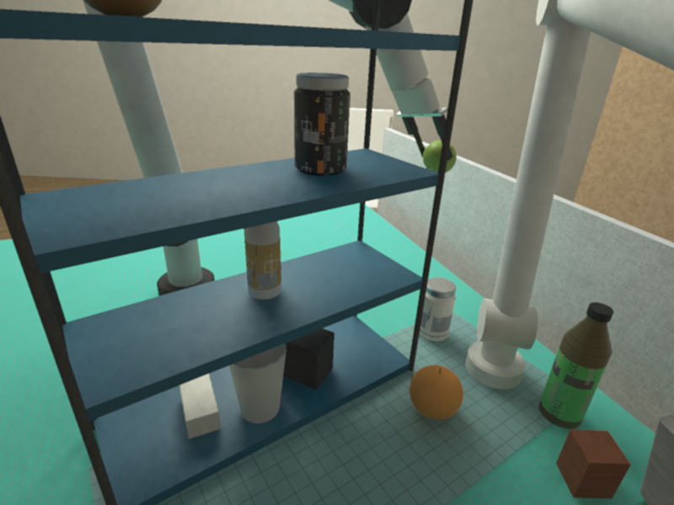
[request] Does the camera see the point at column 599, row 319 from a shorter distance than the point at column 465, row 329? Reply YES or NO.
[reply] YES
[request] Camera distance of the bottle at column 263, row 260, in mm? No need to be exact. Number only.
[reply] 557
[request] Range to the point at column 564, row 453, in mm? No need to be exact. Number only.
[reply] 564
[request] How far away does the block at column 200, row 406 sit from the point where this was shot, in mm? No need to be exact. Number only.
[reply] 581
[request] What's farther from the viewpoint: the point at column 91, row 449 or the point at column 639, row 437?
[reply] point at column 639, row 437
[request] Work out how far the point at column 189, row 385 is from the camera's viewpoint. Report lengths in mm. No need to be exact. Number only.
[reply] 615
